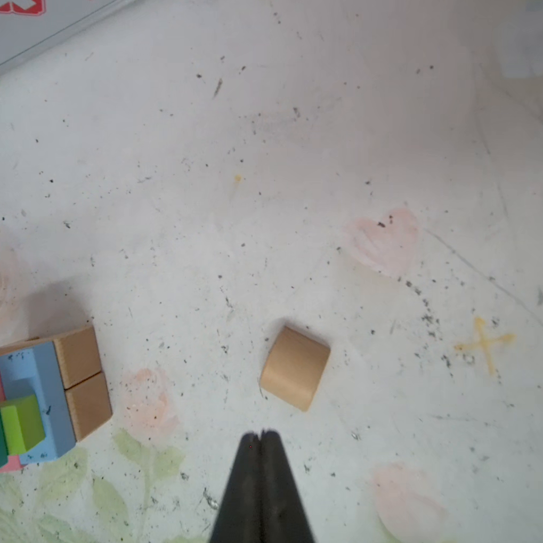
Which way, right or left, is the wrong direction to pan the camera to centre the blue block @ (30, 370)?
right
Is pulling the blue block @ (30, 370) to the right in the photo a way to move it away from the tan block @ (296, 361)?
no
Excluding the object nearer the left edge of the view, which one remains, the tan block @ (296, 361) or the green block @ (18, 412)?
the tan block
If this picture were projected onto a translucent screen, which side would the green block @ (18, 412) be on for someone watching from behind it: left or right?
right
